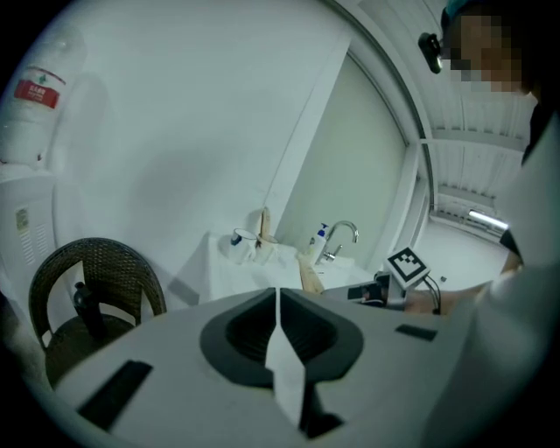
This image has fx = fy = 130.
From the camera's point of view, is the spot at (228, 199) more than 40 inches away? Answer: no
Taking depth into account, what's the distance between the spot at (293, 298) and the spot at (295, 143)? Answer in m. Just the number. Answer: 0.542
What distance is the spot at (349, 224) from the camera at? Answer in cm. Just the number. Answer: 55.2
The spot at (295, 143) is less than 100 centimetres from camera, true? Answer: yes
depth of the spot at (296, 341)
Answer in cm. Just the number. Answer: 8.0
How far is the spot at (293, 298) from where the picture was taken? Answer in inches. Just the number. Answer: 3.4
